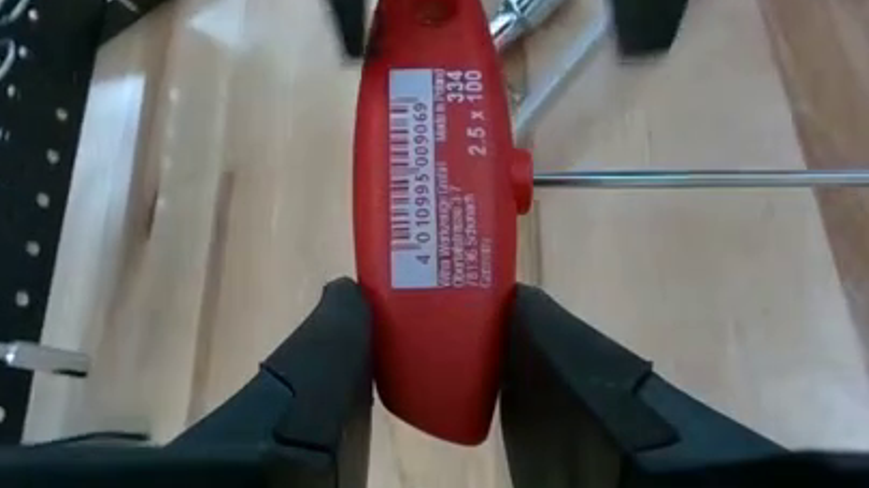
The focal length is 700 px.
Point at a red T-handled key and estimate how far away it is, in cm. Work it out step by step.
Position in the image: (439, 166)
Opposite edges: (353, 199), (530, 199)
Apparent span = 530 - 353 = 177 px
Physical span ~ 2.7 cm
Distance = focal length * physical span / apparent span = 700 * 2.7 / 177 = 10.7 cm
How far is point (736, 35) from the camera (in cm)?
19.0
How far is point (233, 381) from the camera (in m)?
0.261
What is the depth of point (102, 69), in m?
0.438
